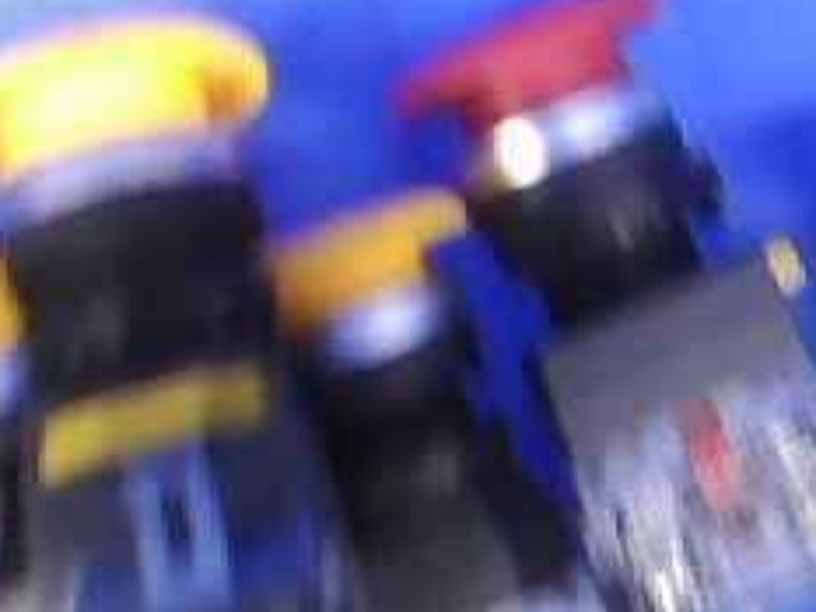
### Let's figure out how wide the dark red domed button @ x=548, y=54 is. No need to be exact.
Around 1 cm

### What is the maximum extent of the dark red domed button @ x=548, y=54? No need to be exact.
Around 4 cm

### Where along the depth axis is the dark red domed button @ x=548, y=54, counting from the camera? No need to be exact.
Around 21 cm

